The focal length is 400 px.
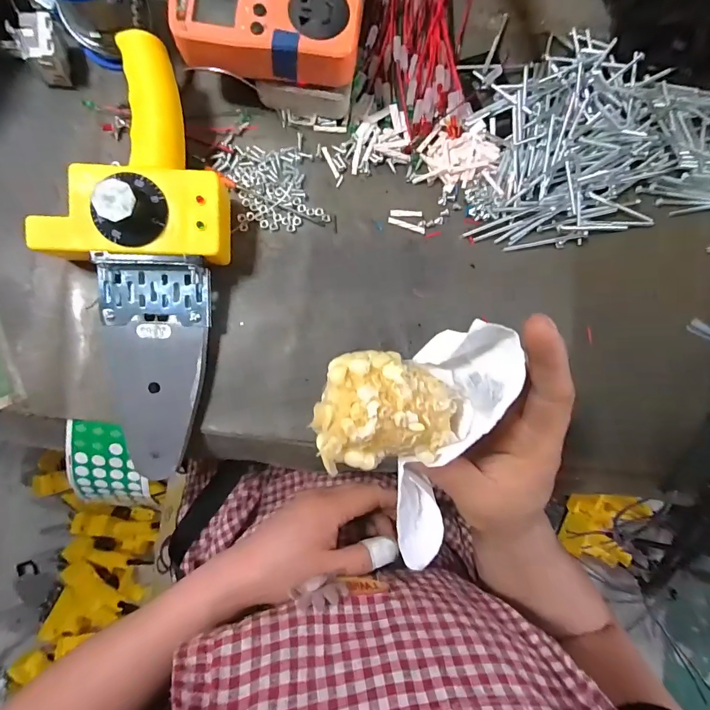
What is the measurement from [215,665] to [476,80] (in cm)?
45.6

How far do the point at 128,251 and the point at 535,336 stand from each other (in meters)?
0.264

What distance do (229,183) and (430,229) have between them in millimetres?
170

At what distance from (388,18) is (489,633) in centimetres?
47.3

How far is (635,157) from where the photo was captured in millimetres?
346

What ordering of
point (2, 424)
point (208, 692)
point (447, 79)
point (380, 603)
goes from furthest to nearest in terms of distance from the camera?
1. point (447, 79)
2. point (2, 424)
3. point (380, 603)
4. point (208, 692)

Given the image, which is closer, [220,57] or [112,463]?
[220,57]

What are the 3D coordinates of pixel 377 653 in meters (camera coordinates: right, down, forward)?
(0.012, 0.163, 0.217)

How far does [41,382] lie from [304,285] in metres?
0.213

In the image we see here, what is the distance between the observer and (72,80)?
324mm

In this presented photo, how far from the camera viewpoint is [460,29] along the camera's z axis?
357 millimetres

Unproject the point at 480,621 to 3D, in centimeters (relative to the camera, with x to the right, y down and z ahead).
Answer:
(7.8, 16.5, 24.5)

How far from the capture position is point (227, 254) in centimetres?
31.2

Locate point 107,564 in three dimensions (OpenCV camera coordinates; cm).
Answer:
(-56.4, 47.9, 90.3)

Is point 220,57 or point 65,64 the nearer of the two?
point 220,57

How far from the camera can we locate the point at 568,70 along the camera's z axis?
339mm

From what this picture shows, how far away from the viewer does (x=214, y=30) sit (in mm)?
267

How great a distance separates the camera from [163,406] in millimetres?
297

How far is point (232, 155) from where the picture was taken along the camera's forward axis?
1.070ft

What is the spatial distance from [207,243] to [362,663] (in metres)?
0.276

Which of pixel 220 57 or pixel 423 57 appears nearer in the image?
pixel 220 57

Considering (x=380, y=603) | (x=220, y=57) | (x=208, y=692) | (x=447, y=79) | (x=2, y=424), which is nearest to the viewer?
(x=208, y=692)

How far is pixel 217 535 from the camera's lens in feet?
1.283
